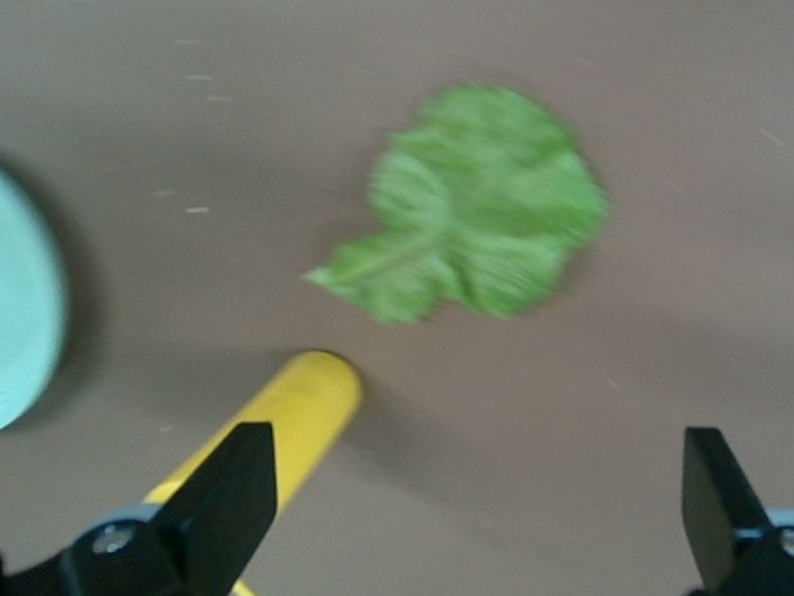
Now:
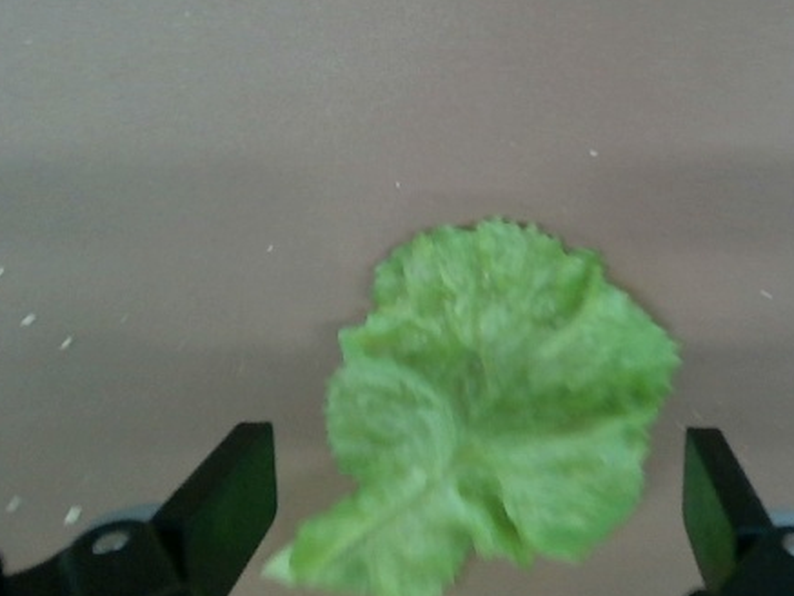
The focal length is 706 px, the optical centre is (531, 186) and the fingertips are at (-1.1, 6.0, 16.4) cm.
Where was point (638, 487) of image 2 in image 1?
[555, 277]
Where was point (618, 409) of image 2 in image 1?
[554, 230]
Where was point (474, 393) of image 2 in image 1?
[465, 196]
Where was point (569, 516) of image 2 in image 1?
[507, 285]
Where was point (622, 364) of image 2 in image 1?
[563, 201]
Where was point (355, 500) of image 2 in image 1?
[377, 239]
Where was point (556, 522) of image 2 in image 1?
[498, 286]
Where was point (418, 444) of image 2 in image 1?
[425, 216]
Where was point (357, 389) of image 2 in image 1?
[393, 169]
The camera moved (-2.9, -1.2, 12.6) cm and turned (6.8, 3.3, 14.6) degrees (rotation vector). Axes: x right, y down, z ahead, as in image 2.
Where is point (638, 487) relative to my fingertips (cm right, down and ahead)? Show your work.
Same point in image 1: (555, 277)
Lens distortion: small
Corrected for the turn = (555, 277) rotated by (-6.8, -3.3, -14.6) degrees = (548, 359)
Parallax in y = 359 − 487 = -128 px
Pixels from centre = 359 − 186 = 173 px
Depth = (focal length × move down − pixels from centre × move ahead) / parallax = (706 × (-1.2) − 173 × 12.6) / (-128) = (-847.2 − 2179.8) / (-128) = -3027 / (-128) = 23.6 cm
Right of the camera = (x − centre x) × depth / focal length = (638 − 531) × 23.6 / 706 = 3.6 cm
Down from the camera = (y − centre y) × depth / focal length = (487 − 186) × 23.6 / 706 = 10.1 cm
Offset = (right, down, depth) − fingertips = (3.6, 10.1, 23.6) − (-1.1, 6.0, 16.4) = (4.7, 4.1, 7.2) cm
If I closed now, would that point be between the fingertips? no
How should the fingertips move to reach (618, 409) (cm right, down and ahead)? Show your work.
Same point in image 1: (554, 230)
Lens distortion: small
Corrected for the turn = (554, 230) rotated by (-6.8, -3.3, -14.6) degrees = (535, 312)
Parallax in y = 312 − 409 = -97 px
Pixels from centre = 312 − 186 = 126 px
Depth = (focal length × move down − pixels from centre × move ahead) / parallax = (706 × (-1.2) − 126 × 12.6) / (-97) = (-847.2 − 1587.6) / (-97) = -2434.8 / (-97) = 25.1 cm
Right of the camera = (x − centre x) × depth / focal length = (618 − 531) × 25.1 / 706 = 3.1 cm
Down from the camera = (y − centre y) × depth / focal length = (409 − 186) × 25.1 / 706 = 7.9 cm
Offset = (right, down, depth) − fingertips = (3.1, 7.9, 25.1) − (-1.1, 6.0, 16.4) = (4.2, 1.9, 8.7) cm
If I closed now, would that point be between the fingertips? no
